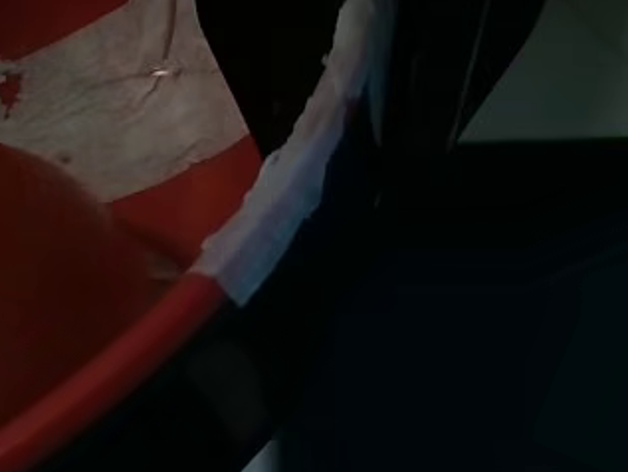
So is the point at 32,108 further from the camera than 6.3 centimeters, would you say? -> Yes
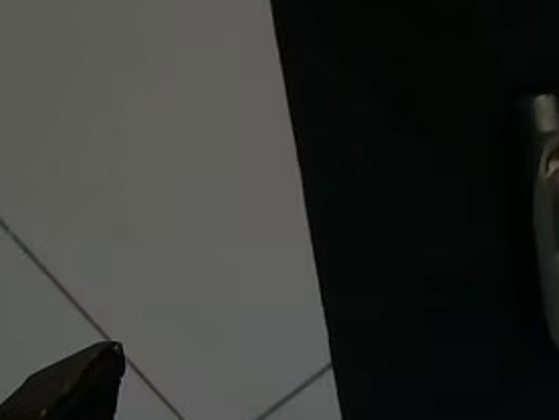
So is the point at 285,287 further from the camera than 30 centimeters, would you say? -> Yes
